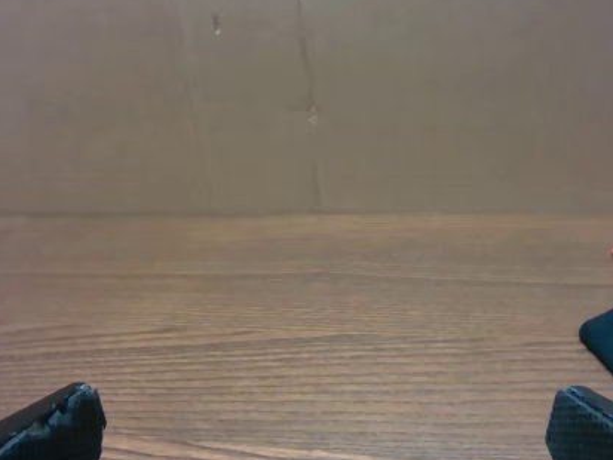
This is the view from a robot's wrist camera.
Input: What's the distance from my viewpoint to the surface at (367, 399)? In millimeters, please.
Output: Its depth is about 340 mm.
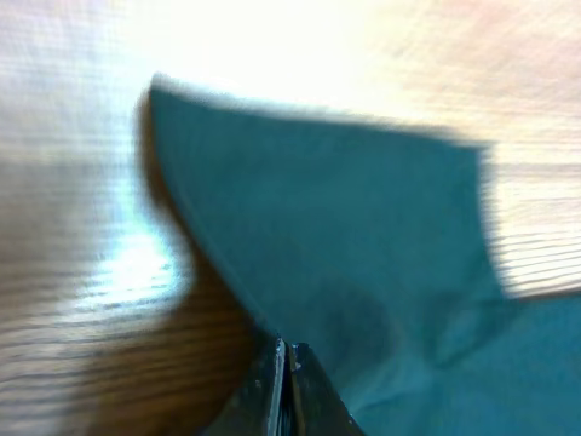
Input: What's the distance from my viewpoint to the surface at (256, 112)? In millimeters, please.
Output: Its depth is about 159 mm.
